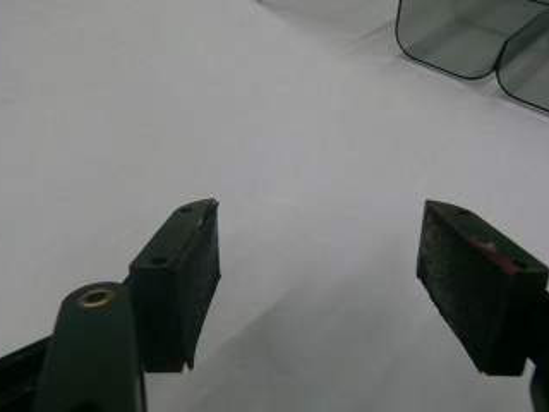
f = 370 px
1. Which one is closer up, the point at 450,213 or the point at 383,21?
the point at 450,213
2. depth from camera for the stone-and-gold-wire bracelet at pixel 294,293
not in this picture
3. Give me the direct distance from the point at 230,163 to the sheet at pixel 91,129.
approximately 8.0 centimetres
